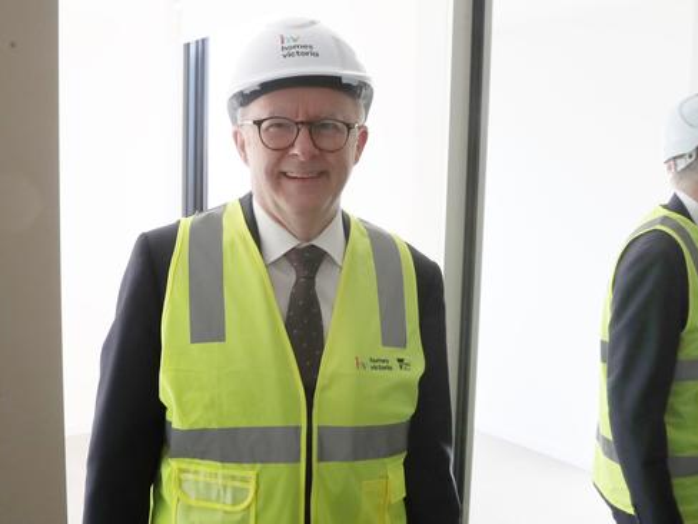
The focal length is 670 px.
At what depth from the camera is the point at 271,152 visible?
1009 mm

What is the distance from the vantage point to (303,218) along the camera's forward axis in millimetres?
1050

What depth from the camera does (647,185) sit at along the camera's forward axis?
2548 millimetres

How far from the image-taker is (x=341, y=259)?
1123 mm

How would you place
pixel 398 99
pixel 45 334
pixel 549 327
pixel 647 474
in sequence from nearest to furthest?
1. pixel 45 334
2. pixel 647 474
3. pixel 398 99
4. pixel 549 327

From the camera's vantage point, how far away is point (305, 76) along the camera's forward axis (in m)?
1.00

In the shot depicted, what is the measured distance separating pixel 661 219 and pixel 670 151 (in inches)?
10.6

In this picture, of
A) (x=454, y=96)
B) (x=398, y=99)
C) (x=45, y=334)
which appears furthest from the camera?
(x=398, y=99)

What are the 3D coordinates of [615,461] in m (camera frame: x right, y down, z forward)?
(0.63, 0.47, 1.54)

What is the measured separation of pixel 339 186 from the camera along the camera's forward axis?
41.4 inches

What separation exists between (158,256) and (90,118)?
229 cm

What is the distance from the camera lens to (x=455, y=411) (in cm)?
192

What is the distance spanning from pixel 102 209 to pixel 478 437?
2.13 m

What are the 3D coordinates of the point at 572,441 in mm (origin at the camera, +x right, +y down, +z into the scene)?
(1018, 817, 2989)

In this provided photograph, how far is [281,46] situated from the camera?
3.31ft

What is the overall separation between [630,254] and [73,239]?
2491 mm

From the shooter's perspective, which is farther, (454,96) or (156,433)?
(454,96)

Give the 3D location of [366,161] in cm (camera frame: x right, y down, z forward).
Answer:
(7, -40, 265)

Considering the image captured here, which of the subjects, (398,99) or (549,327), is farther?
(549,327)

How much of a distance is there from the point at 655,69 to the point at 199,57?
6.36ft

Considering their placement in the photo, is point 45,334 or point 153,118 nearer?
point 45,334

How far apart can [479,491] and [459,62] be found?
1.86m

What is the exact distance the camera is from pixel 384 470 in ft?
3.47
